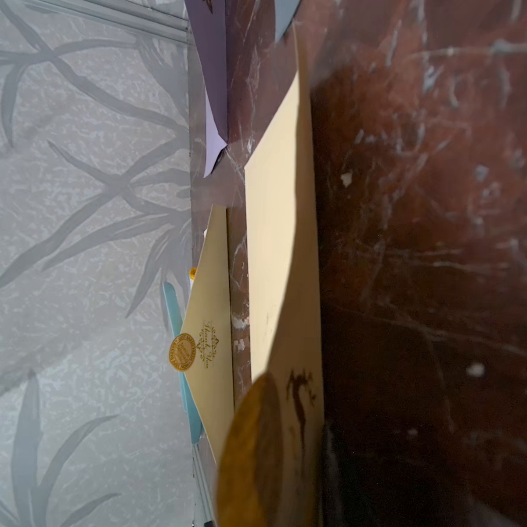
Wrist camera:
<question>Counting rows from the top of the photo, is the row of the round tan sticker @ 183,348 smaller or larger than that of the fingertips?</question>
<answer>smaller</answer>
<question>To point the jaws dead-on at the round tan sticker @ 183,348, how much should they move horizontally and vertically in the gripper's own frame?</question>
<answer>9 cm to the left, then 6 cm down</answer>
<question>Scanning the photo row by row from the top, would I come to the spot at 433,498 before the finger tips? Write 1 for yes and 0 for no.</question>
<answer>0</answer>
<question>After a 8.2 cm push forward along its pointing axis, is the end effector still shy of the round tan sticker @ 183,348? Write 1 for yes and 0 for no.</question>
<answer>1</answer>
